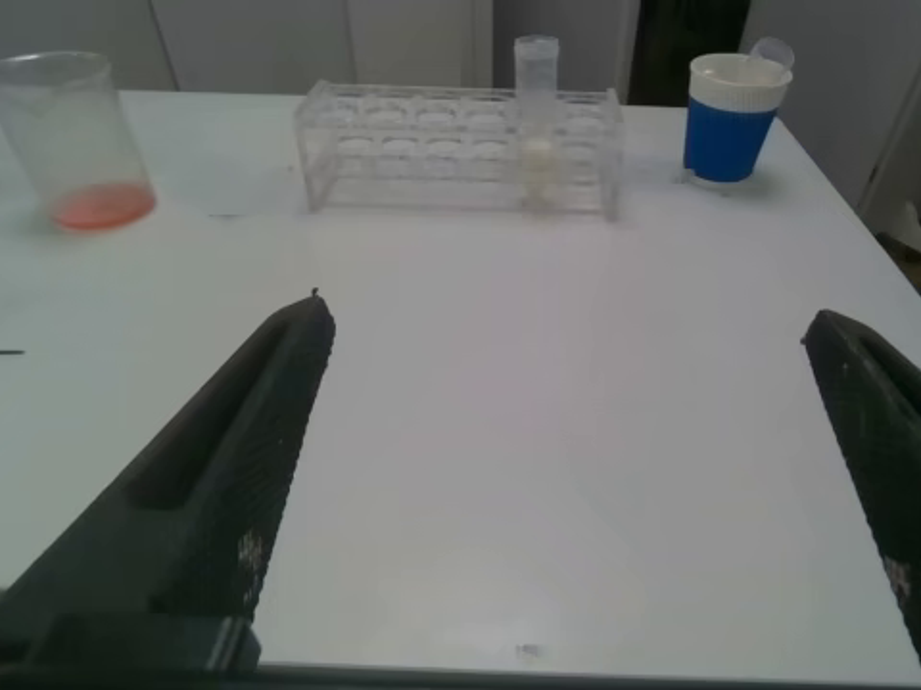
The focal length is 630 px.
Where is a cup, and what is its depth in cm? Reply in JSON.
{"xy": [737, 85], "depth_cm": 46.2}
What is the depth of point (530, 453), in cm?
30.9
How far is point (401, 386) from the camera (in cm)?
34.1
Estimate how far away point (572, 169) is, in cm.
48.9
